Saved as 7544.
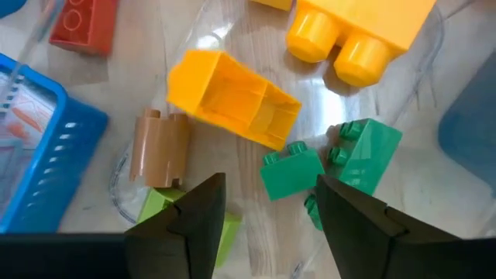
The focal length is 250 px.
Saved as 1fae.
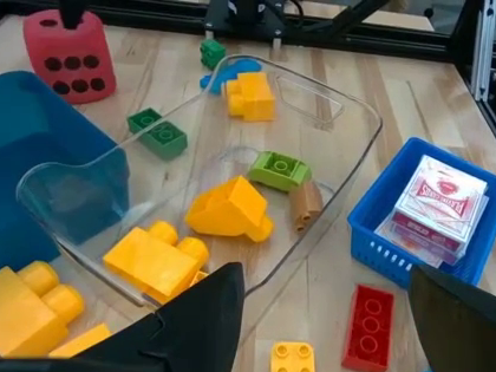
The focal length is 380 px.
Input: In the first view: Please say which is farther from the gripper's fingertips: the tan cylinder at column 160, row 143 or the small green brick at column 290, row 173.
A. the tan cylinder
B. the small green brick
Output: A
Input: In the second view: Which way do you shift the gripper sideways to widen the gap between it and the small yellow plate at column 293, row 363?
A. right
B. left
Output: A
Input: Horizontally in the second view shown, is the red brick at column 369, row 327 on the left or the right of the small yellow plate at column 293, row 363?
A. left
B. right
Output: B
